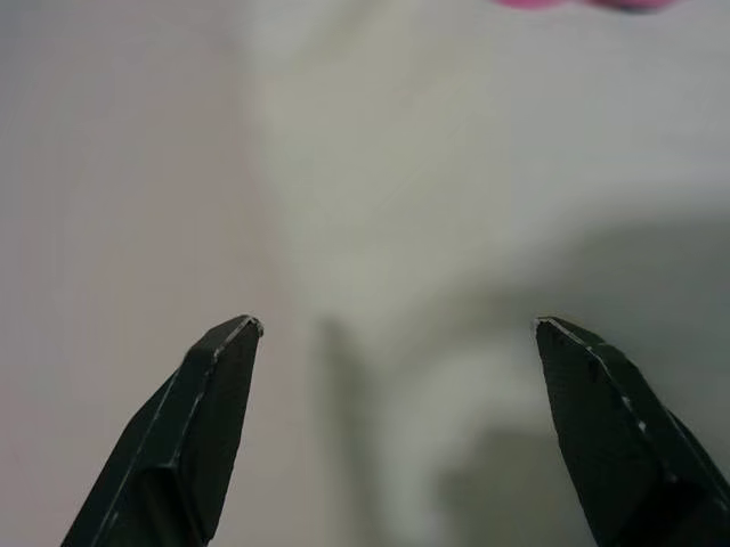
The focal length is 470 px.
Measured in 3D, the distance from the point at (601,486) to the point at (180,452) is 0.069m.
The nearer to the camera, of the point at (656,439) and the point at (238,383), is the point at (656,439).
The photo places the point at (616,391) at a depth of 0.077m.
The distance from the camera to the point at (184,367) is 0.082m.
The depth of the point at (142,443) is 0.068m.
